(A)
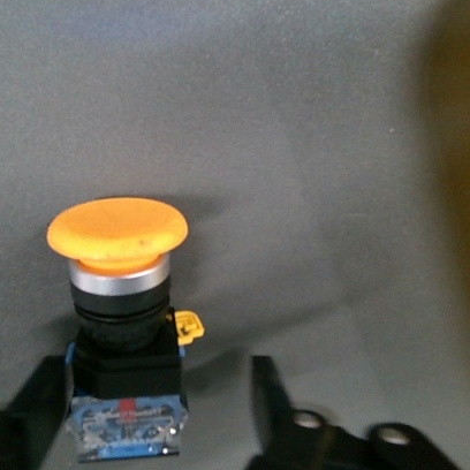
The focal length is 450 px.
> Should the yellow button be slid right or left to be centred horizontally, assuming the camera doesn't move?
right
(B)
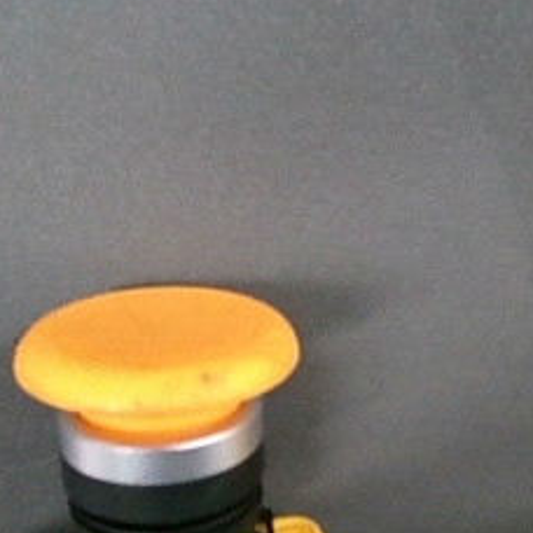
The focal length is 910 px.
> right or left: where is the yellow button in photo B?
left
